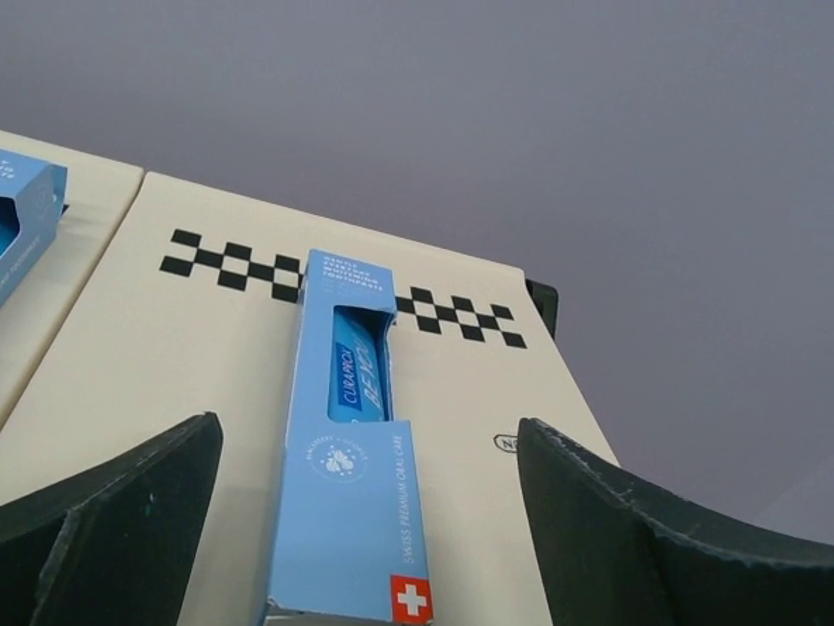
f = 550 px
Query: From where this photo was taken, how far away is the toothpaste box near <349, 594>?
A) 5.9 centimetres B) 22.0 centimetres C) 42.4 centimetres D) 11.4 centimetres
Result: D
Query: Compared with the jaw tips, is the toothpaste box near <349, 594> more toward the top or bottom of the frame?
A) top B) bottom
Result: B
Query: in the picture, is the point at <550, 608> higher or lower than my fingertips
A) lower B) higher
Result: A
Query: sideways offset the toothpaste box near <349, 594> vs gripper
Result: 0.2 centimetres to the left.
